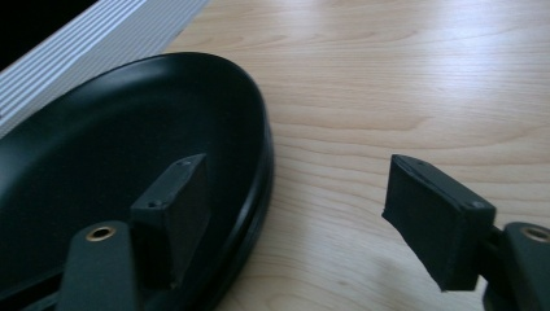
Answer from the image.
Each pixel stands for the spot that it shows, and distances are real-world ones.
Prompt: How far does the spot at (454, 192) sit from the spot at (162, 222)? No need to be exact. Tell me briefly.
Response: Just about 0.07 meters.

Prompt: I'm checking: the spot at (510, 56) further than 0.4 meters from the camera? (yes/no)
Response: no

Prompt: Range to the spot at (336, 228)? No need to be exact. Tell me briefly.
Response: About 0.15 meters from the camera.

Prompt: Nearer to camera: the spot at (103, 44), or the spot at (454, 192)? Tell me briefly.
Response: The spot at (454, 192).

